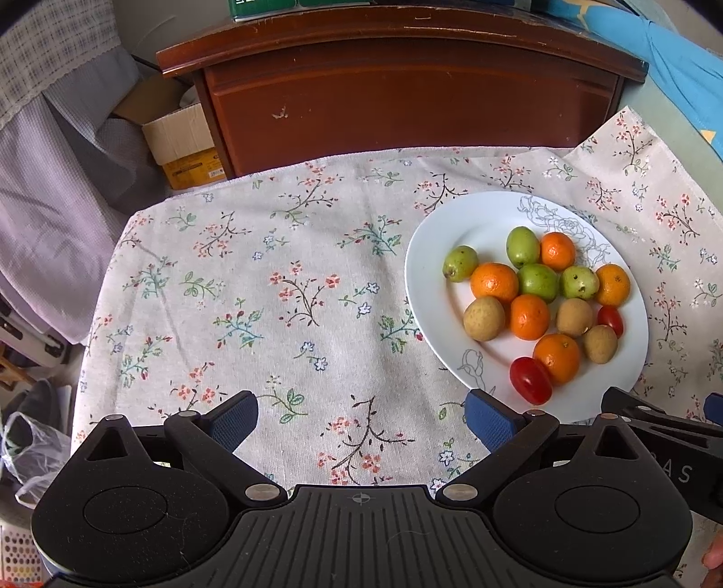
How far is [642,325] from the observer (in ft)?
0.648

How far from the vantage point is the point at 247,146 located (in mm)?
288

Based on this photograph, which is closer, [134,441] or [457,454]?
[134,441]

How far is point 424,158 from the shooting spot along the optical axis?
12.15 inches

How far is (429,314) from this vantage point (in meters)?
0.211

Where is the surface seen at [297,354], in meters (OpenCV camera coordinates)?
(-0.043, 0.028, 0.218)

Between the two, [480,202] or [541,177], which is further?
[541,177]

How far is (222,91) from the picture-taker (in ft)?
0.768

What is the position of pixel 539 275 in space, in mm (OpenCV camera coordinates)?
(118, -25, 203)

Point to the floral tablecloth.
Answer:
(271, 294)

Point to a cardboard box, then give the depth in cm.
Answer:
(181, 140), 37.0 cm

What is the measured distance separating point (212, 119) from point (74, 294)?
1.248 feet

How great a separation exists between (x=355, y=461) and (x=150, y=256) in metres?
0.259

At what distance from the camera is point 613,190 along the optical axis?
29.0 centimetres

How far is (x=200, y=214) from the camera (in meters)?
0.298

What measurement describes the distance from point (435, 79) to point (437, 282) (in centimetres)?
19.3

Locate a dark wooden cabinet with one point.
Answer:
(407,90)

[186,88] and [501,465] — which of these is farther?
[186,88]

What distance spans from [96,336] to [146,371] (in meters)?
0.076

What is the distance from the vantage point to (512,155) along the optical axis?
12.62 inches

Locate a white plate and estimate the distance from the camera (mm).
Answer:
[434,253], 241 mm
